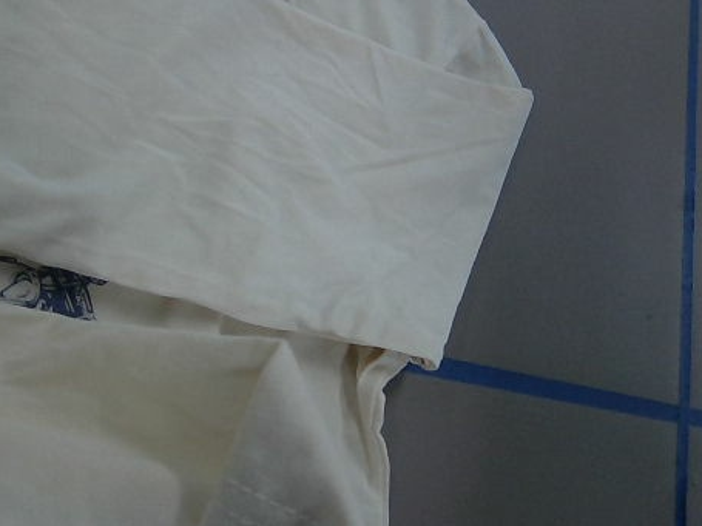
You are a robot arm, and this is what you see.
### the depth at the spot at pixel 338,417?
About 297 mm

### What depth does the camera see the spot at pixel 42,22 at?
About 251 mm

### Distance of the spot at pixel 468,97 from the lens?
About 355 mm

